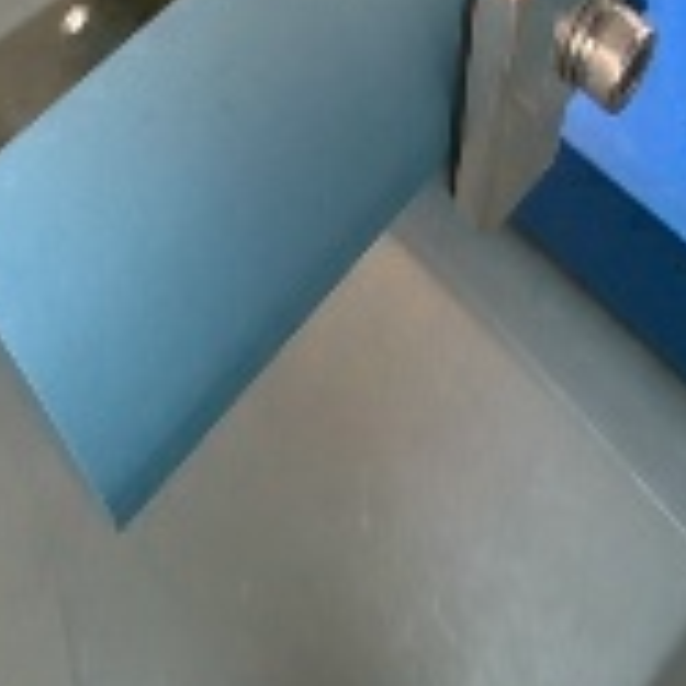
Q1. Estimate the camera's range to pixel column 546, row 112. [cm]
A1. 12.2 centimetres.

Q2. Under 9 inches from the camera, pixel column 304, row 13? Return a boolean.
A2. True

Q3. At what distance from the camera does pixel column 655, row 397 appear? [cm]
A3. 30.8 centimetres.

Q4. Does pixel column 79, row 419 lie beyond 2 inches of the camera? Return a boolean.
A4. True

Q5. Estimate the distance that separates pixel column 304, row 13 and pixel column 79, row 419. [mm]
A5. 50 millimetres.

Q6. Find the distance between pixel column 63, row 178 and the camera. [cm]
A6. 10.7 centimetres.

